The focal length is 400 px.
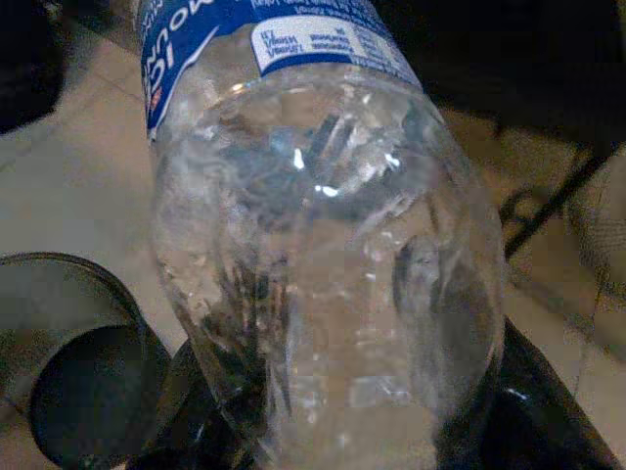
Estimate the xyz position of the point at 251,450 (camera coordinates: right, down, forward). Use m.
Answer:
(-0.010, 0.035, 0.062)

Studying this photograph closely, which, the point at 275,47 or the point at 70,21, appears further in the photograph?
the point at 70,21

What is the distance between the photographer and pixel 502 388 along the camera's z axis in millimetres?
63

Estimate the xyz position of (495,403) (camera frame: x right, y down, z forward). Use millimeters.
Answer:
(29, 28, 63)

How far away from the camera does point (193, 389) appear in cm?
6.5

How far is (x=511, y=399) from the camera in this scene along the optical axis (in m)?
0.062

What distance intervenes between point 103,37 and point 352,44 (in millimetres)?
1187

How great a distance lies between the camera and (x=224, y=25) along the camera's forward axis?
7.7 centimetres

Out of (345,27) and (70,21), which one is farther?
(70,21)

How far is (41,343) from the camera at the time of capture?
0.558 meters

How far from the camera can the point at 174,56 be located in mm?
81

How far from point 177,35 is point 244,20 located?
0.052ft

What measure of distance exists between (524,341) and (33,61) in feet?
3.525

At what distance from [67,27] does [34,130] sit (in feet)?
0.957

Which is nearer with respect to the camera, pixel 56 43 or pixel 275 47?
pixel 275 47

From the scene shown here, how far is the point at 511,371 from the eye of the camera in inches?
2.55

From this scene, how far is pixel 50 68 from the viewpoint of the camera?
871mm

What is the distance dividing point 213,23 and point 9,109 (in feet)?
3.437

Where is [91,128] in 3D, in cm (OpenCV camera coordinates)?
(-51.1, -23.4, 90.8)

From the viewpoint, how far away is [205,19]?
7.9cm
